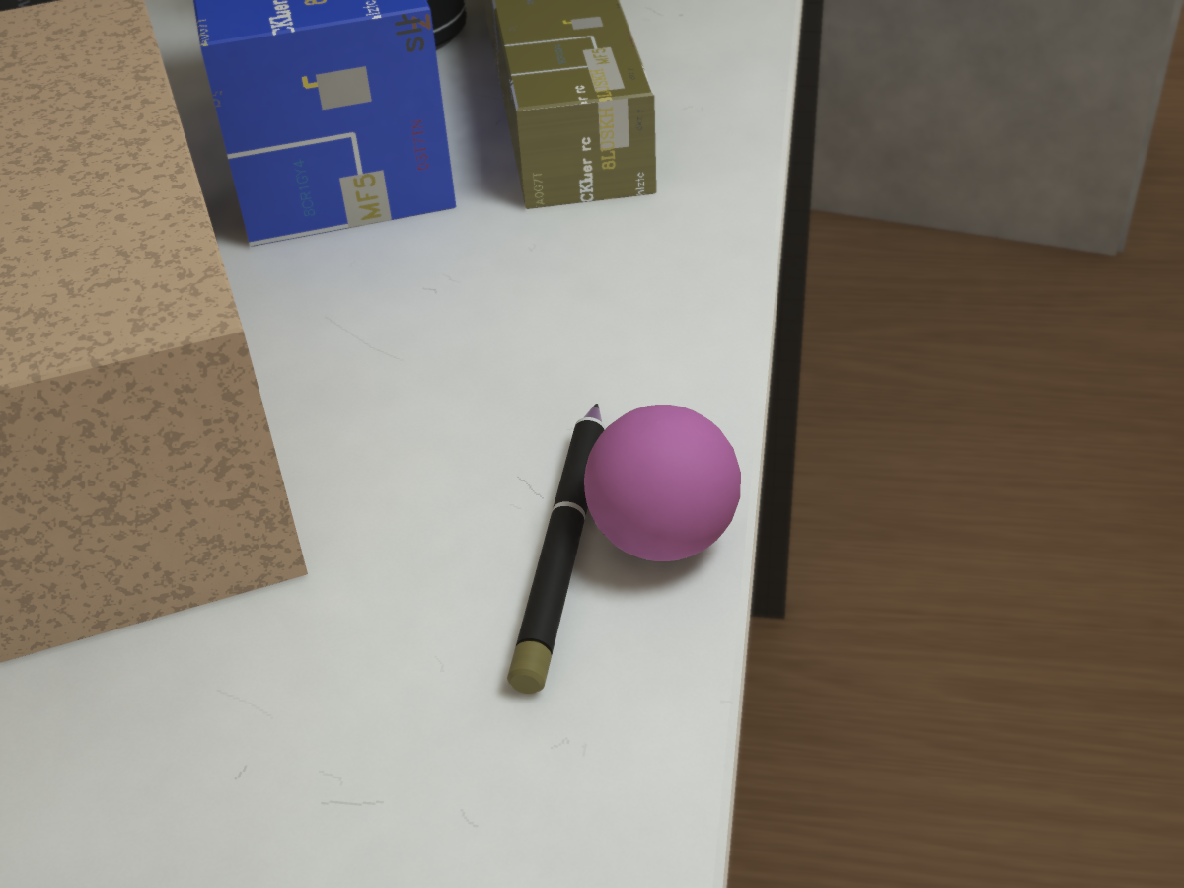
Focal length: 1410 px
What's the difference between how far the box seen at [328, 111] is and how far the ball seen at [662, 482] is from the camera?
Around 123 mm deeper.
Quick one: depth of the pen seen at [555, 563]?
The camera is 355 mm from the pen seen at [555, 563].
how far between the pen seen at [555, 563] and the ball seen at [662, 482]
Roughly 37 mm in a straight line.
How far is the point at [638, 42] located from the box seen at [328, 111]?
About 175 mm.
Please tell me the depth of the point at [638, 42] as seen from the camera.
That's 589 mm.
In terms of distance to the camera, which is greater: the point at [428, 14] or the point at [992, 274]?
The point at [992, 274].
